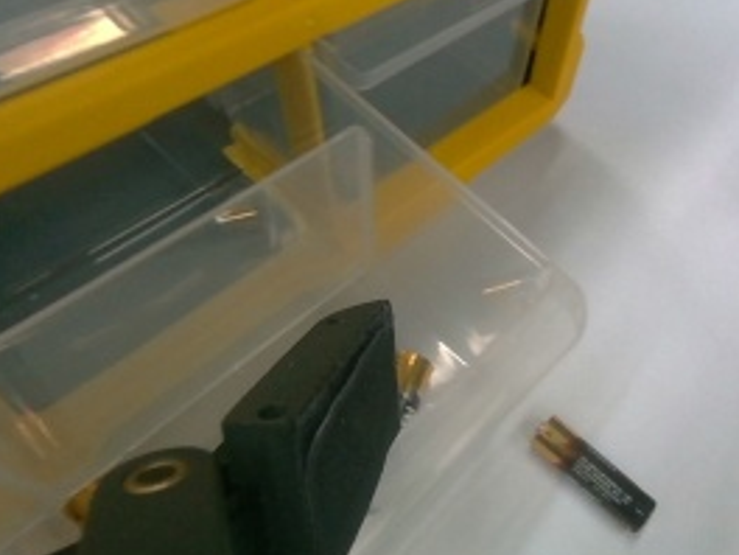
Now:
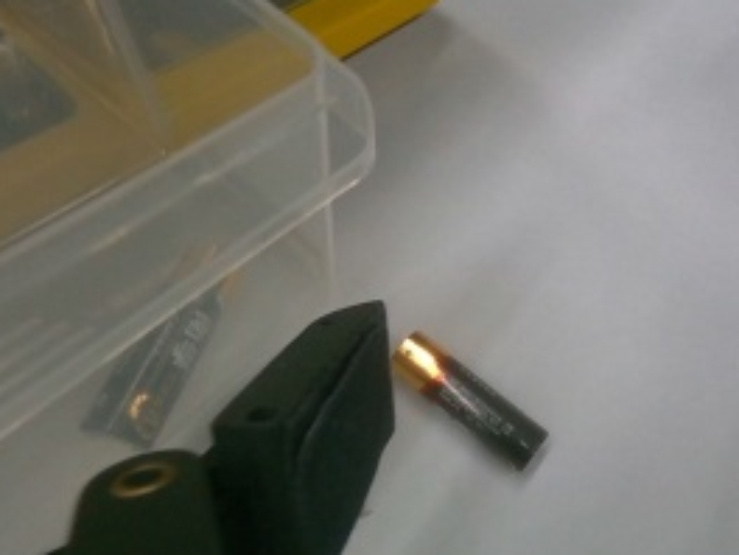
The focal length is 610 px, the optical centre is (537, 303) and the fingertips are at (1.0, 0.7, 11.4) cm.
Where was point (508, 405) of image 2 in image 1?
[625, 478]
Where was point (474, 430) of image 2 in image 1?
[600, 499]
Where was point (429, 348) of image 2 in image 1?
[564, 431]
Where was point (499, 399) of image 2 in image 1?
[619, 474]
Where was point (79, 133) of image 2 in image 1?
[297, 250]
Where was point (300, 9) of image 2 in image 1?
[450, 143]
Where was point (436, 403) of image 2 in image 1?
[570, 476]
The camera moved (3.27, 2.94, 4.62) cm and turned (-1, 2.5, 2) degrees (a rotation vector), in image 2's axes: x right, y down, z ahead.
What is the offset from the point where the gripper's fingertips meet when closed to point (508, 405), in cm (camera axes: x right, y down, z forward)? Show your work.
Match in image 1: (625, 478)
Lens distortion: small
Without the rotation = (625, 478) rotated by (1, -2.5, -2) degrees = (603, 463)
Parallax in x = 603 - 508 = 95 px
Pixels from centre = 603 - 537 = 66 px
Depth = (focal length * move right - pixels from centre * move ahead) / parallax = (610 * 3.27 - 66 * 4.62) / 95 = (1994.7 - 304.92) / 95 = 1689.78 / 95 = 17.8 cm
Right of the camera = (x - centre x) * depth / focal length = (508 - 537) * 17.8 / 610 = -0.8 cm
Down from the camera = (y - centre y) * depth / focal length = (405 - 303) * 17.8 / 610 = 3.0 cm
Offset = (right, down, depth) - fingertips = (-0.8, 3.0, 17.8) - (1.0, 0.7, 11.4) = (-1.8, 2.3, 6.4) cm
If I closed now, would that point be between the fingertips? no
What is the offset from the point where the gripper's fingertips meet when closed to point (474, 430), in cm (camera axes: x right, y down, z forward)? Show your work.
Match in image 1: (600, 499)
Lens distortion: small
Without the rotation = (600, 499) rotated by (1, -2.5, -2) degrees = (579, 485)
Parallax in x = 579 - 474 = 105 px
Pixels from centre = 579 - 537 = 42 px
Depth = (focal length * move right - pixels from centre * move ahead) / parallax = (610 * 3.27 - 42 * 4.62) / 105 = (1994.7 - 194.04) / 105 = 1800.66 / 105 = 17.1 cm
Right of the camera = (x - centre x) * depth / focal length = (474 - 537) * 17.1 / 610 = -1.8 cm
Down from the camera = (y - centre y) * depth / focal length = (430 - 303) * 17.1 / 610 = 3.6 cm
Offset = (right, down, depth) - fingertips = (-1.8, 3.6, 17.1) - (1.0, 0.7, 11.4) = (-2.8, 2.9, 5.7) cm
If I closed now, would that point be between the fingertips? no
